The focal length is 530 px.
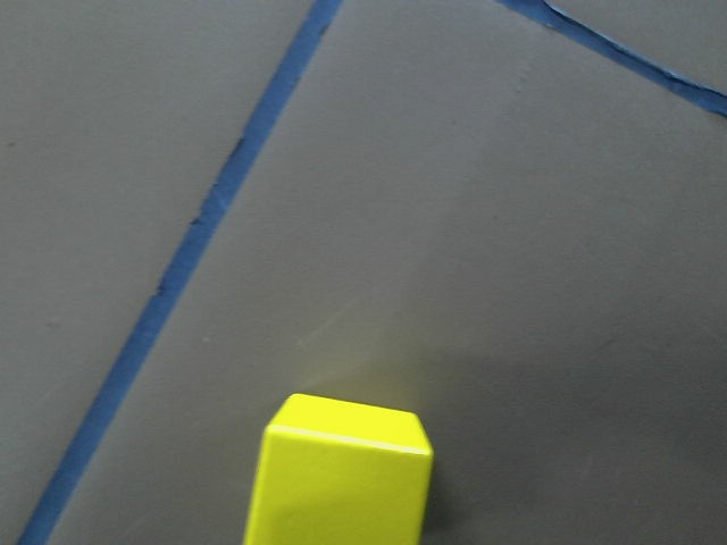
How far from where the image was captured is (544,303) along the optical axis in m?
0.20

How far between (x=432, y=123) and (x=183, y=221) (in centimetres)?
10.4

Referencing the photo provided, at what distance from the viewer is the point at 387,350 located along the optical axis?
0.20 metres

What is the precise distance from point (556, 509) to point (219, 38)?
0.22 meters

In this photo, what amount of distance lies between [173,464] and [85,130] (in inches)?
5.24

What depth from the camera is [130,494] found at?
19.9 cm

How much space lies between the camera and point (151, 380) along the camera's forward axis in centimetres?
20.1

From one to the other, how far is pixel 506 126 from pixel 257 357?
0.13 metres

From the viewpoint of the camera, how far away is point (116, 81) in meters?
0.20

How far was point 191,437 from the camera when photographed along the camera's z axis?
0.20 metres

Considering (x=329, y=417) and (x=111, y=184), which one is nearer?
(x=329, y=417)

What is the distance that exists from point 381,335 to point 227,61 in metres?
0.12

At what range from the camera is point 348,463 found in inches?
5.96

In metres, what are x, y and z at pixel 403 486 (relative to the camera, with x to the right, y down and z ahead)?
(0.012, 0.061, 0.151)

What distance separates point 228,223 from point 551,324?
0.13 m

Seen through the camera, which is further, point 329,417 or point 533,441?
point 533,441

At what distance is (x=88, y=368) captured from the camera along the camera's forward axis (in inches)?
7.89

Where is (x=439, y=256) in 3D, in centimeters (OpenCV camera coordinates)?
(2.9, -0.7, 20.4)

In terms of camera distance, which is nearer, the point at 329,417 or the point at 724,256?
the point at 329,417

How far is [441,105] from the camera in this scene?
0.21 metres

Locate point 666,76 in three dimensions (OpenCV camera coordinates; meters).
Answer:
(0.119, -0.078, 0.207)
